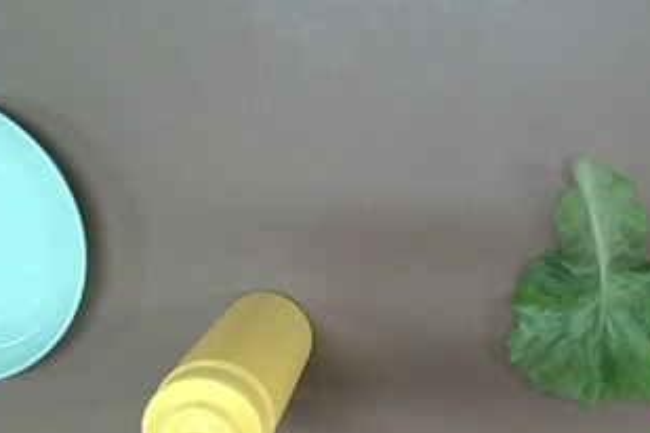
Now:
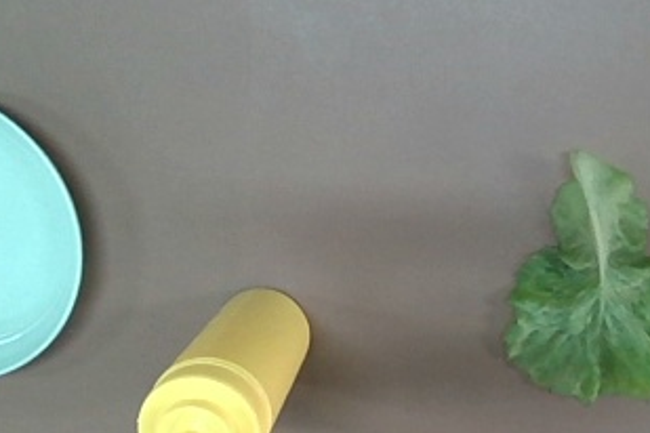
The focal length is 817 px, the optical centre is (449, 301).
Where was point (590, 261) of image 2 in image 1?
[590, 266]
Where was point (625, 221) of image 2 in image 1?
[626, 226]
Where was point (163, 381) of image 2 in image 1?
[167, 383]
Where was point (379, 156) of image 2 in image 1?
[382, 161]
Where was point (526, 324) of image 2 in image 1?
[528, 329]
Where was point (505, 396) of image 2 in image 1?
[506, 399]
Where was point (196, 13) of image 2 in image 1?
[201, 19]
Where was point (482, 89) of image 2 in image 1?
[484, 95]
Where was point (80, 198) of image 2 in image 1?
[85, 202]
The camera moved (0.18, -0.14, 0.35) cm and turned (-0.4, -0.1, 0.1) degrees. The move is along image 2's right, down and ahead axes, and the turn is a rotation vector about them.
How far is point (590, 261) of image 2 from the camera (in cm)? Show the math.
Same point in image 1: (590, 266)
Lens distortion: small
With the camera's turn undone = (590, 266) rotated by (0.4, 0.1, -0.1) degrees = (591, 260)
Shift in x = 591 − 590 = 1 px, too small to triangulate
Depth by eye ≈ 52.6 cm
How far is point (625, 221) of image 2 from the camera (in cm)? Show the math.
Same point in image 1: (626, 226)
Lens distortion: small
With the camera's turn undone = (626, 226) rotated by (0.4, 0.1, -0.1) degrees = (627, 220)
Shift in x = 627 − 625 = 2 px, too small to triangulate
Depth by eye ≈ 51.8 cm
